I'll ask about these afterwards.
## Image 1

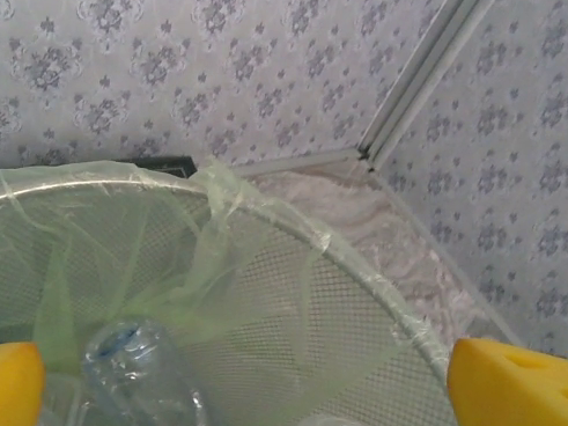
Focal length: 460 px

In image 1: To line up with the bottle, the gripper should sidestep left.
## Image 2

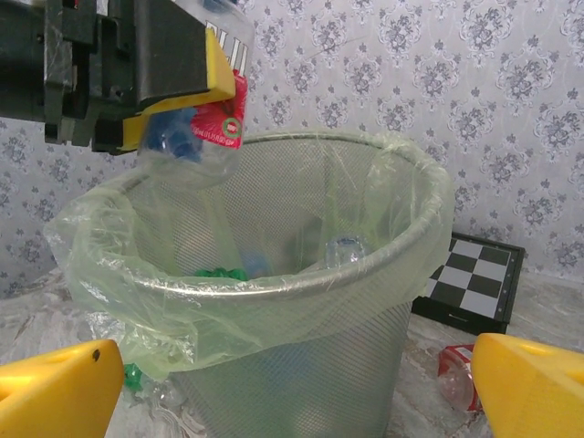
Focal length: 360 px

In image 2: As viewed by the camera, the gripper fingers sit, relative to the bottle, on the right.
